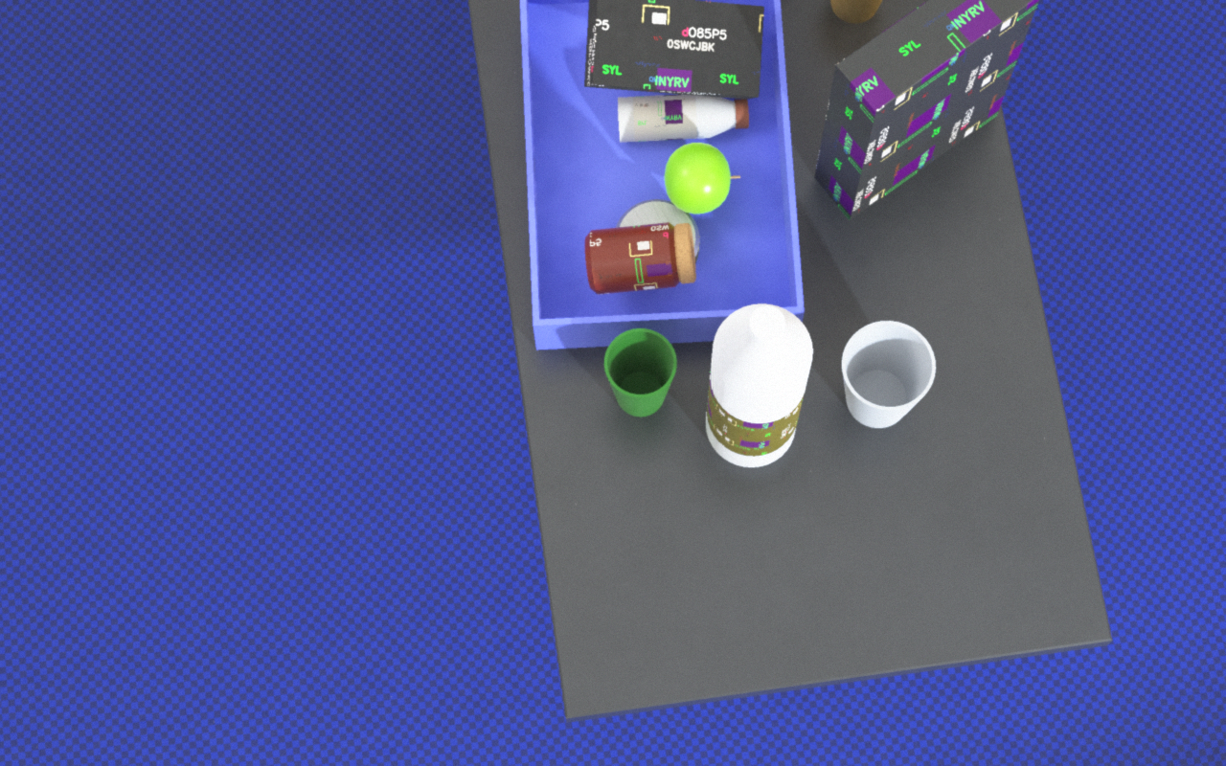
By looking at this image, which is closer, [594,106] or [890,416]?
[890,416]

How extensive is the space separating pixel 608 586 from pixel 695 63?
1.704 feet

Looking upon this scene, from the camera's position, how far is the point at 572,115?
7.718ft

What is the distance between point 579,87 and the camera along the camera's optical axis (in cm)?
236.1

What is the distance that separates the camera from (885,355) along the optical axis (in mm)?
2237

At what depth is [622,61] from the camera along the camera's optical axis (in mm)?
2251

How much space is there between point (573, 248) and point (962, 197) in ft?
1.296

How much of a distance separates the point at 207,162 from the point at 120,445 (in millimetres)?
392

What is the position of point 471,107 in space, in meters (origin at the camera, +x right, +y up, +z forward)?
(-0.184, 0.359, 3.013)

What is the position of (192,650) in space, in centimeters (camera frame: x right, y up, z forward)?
(-51.2, -32.6, 280.7)

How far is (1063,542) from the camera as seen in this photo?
221.9 cm

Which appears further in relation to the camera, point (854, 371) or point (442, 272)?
point (442, 272)

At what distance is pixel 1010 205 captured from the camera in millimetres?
2322

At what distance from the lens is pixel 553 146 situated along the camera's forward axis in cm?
234.2

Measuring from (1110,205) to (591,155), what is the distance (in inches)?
35.78

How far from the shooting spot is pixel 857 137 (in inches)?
84.41

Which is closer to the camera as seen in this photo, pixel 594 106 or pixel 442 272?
pixel 594 106
